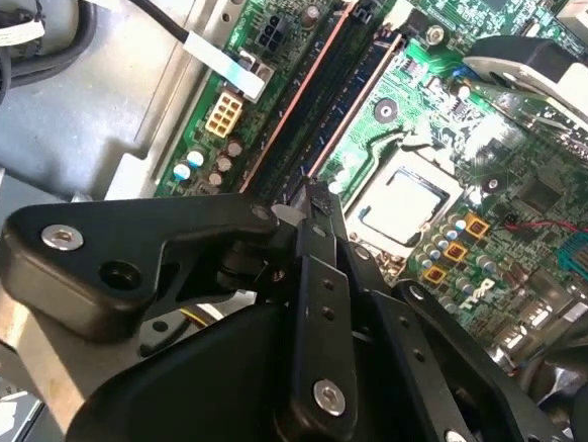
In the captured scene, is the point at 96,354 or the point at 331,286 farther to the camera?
the point at 331,286

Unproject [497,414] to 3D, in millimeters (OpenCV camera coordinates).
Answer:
(43, 41, 83)

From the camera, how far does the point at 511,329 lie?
26.2cm

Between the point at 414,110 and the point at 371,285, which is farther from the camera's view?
the point at 414,110

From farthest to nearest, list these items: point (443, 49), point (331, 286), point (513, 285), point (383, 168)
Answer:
point (513, 285)
point (383, 168)
point (443, 49)
point (331, 286)

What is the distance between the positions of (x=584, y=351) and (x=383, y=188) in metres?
0.127

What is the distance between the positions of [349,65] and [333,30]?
33 millimetres

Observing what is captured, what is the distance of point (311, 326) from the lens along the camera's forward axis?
0.076 metres

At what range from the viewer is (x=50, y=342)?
63mm

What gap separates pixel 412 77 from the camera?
18.9 cm

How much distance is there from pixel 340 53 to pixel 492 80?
6.5 cm

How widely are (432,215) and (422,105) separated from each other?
6.0cm

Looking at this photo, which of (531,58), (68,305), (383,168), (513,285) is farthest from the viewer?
(513,285)

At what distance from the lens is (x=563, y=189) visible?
0.221 metres

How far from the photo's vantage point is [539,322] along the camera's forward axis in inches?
10.06

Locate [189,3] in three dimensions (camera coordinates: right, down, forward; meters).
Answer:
(-0.048, -0.101, 0.185)

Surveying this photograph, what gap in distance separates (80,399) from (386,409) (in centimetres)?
5.2

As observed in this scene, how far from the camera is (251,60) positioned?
17.3cm

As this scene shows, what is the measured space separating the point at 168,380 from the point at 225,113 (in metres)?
0.142

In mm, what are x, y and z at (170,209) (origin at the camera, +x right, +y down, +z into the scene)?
(-29, -3, 94)

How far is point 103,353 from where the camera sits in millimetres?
66

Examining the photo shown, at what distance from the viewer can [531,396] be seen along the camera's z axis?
20.3 cm

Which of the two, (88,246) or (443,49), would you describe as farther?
(443,49)
